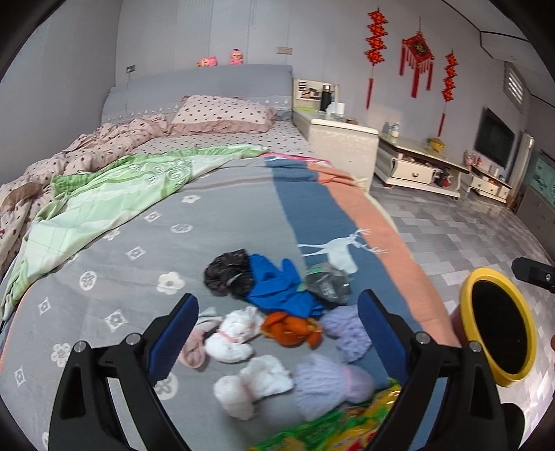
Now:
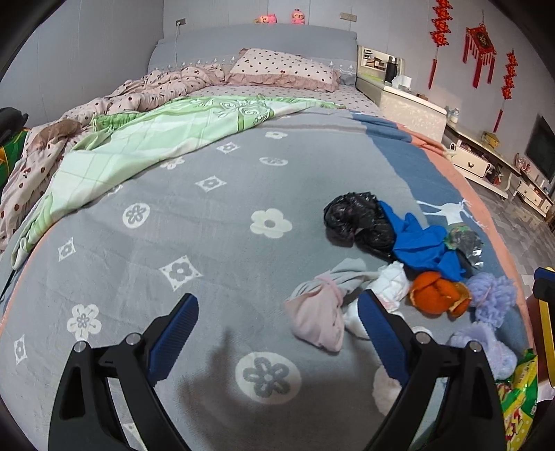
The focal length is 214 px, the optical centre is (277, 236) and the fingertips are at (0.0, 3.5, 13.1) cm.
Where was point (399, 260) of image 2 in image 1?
[254, 304]
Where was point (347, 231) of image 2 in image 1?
[217, 285]
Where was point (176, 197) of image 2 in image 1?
[113, 265]
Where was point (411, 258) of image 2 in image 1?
[263, 302]
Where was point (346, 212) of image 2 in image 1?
[214, 271]
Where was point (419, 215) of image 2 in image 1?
[297, 259]
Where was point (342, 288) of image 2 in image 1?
[197, 328]
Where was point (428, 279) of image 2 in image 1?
[275, 317]
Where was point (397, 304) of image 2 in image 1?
[240, 338]
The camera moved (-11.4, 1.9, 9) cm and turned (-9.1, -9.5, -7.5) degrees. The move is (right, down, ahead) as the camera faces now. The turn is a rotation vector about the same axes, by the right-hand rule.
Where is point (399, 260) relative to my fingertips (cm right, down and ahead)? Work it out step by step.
In image 1: (254, 304)
Lens distortion: too large to triangulate
Depth by eye: about 18.9 cm
Right of the camera: about 12.3 cm
Down from the camera: about 2.4 cm
From the fingertips = (right, down, depth) - fingertips = (12.3, 2.4, 18.9) - (0.0, 3.5, 13.1) = (12.3, -1.1, 5.8) cm
If I closed now, would that point be between the fingertips? no
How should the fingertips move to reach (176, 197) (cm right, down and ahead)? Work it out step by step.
In image 1: (113, 265)
Lens distortion: too large to triangulate
Depth by eye: about 27.2 cm
Right of the camera: about -14.1 cm
Down from the camera: about -5.5 cm
From the fingertips = (right, down, depth) - fingertips = (-14.1, -5.5, 27.2) - (0.0, 3.5, 13.1) = (-14.1, -9.0, 14.1) cm
If I closed now, would that point be between the fingertips? no
